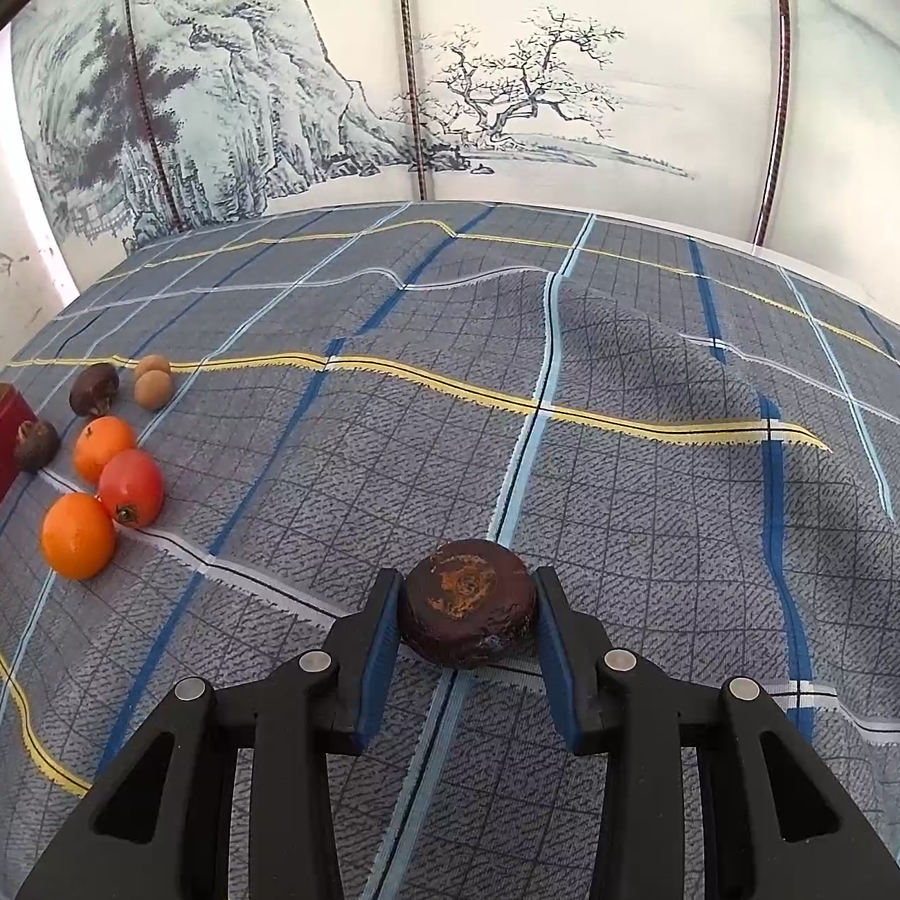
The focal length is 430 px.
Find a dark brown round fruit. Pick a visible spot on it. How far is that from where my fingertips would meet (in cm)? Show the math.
Where the fingertips would meet: pixel (467, 586), depth: about 12.9 cm
Dark brown round fruit: pixel (468, 604), depth: about 10.2 cm
Ahead = object depth - fingertip depth = 10.2 - 12.9 = -2.7 cm
Right of the fingertips: about 0.0 cm
Down from the fingertips: about -0.3 cm
Distance = sqrt(ahead^2 + right^2 + down^2) = sqrt((-2.7)^2 + 0.0^2 + (-0.3)^2) = 2.7 cm
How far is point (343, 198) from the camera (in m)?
0.555
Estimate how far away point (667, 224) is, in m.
0.377
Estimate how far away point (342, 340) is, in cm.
20.6
